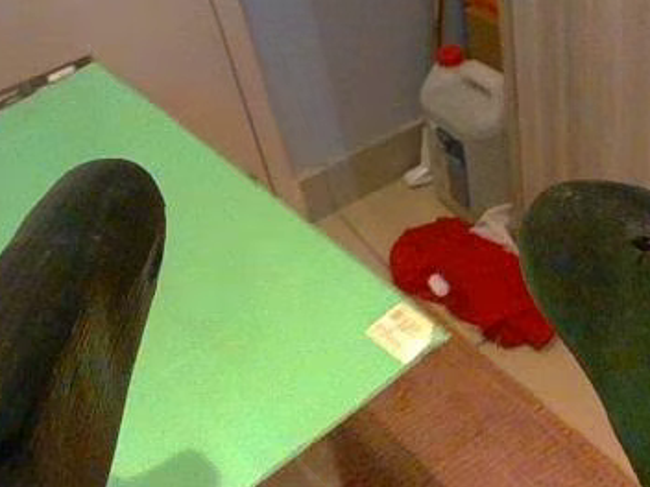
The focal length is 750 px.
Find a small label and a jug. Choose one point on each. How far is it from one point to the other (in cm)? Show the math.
Small label: at (403, 331), depth: about 37.2 cm
Jug: at (464, 130), depth: about 106.4 cm
Gap across the image: about 22.6 cm
Depth gap = 106.4 - 37.2 = 69.2 cm
Distance = sqrt(gap across the image^2 + depth gap^2) = sqrt(22.6^2 + 69.2^2) = 72.8 cm
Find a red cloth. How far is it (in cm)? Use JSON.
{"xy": [475, 275], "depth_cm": 107.9}
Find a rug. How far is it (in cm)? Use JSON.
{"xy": [501, 476], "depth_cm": 88.0}
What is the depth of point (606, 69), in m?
0.75
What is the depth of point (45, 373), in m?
0.06
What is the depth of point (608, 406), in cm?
8.8
